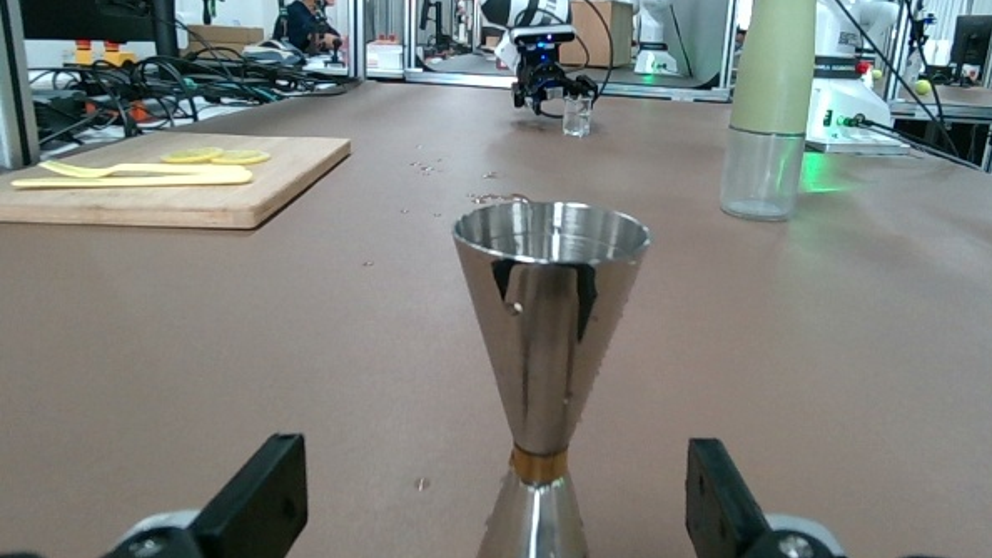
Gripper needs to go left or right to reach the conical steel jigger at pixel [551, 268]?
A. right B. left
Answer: A
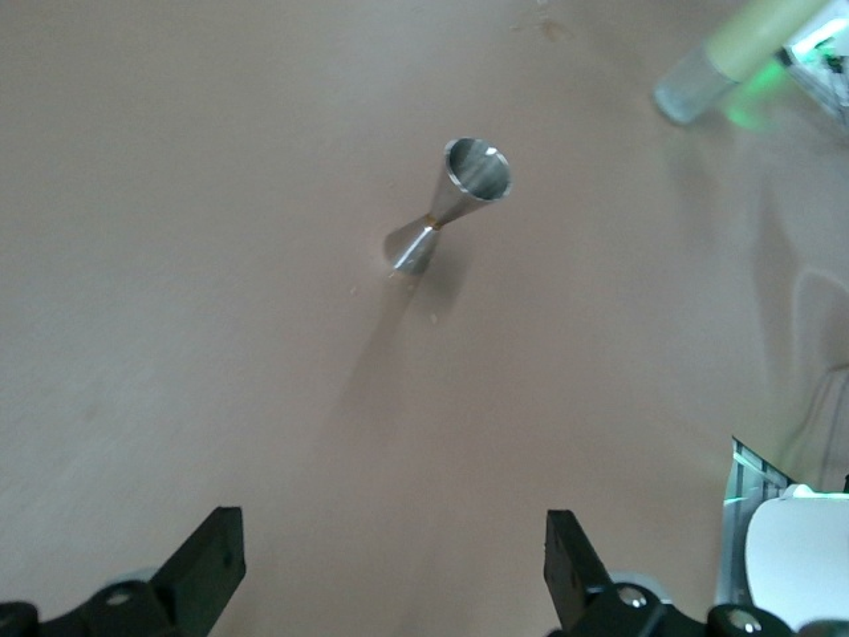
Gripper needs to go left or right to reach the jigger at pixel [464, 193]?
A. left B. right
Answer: B
